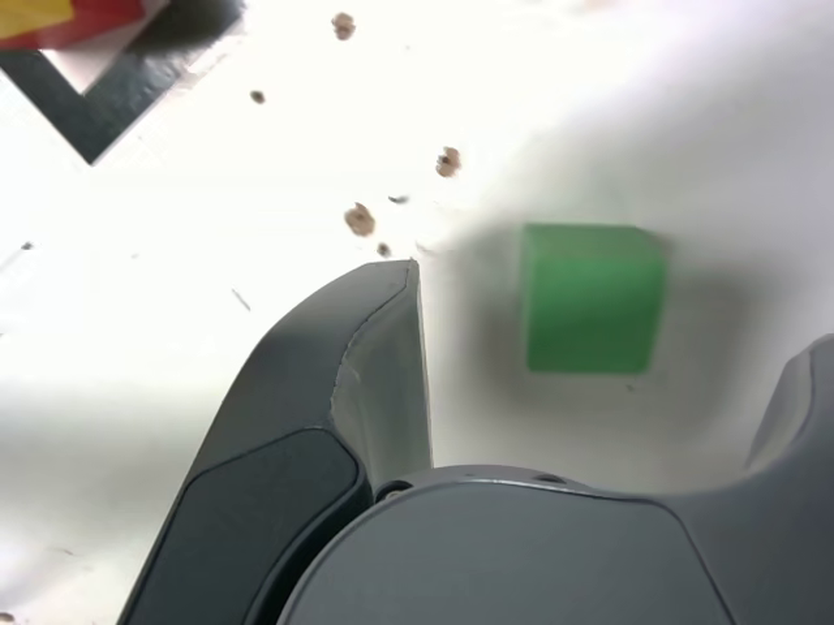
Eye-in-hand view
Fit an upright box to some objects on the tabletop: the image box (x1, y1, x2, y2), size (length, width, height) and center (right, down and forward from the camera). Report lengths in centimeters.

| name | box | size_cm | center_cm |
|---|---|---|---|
| green cube | [523, 224, 666, 374] | [4.2, 3.8, 4.4] | [5.6, -0.8, 17.5] |

